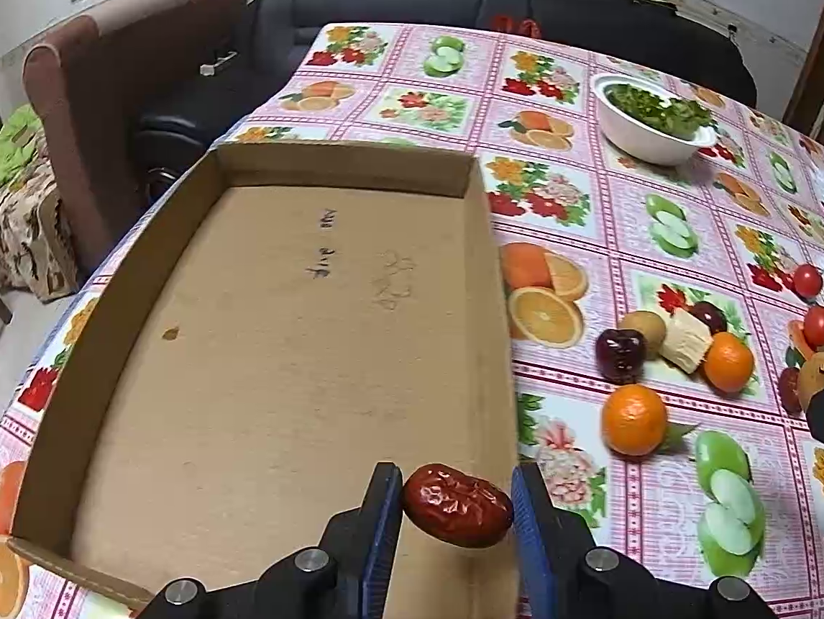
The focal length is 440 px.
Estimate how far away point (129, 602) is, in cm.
12.0
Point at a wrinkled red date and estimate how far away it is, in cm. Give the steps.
Pixel: (458, 514)
Opposite edges: (443, 542), (469, 475)
Size in pixels = sqrt((469 - 443)**2 + (542 - 475)**2) = 72 px
Real size ~ 1.9 cm
Distance from the camera = focal length * real size / size in pixels = 440 * 1.9 / 72 = 11.6 cm
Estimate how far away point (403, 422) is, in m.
0.201
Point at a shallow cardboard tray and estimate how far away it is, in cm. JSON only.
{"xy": [277, 350], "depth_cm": 21.5}
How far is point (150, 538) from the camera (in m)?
0.148
